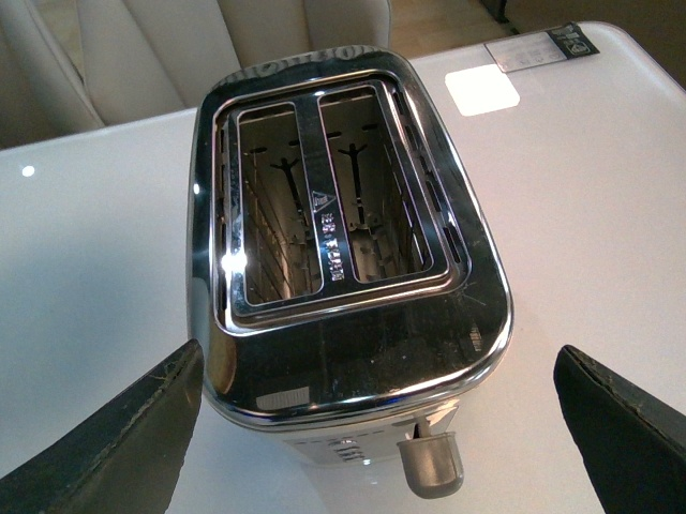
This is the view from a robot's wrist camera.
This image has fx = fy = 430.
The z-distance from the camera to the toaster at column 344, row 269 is 8 inches.
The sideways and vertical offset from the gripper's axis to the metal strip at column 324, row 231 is 1 inch left and 1 inch down.
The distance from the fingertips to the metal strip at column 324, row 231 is 5 inches.
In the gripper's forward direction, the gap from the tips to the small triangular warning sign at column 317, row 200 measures 5 inches.
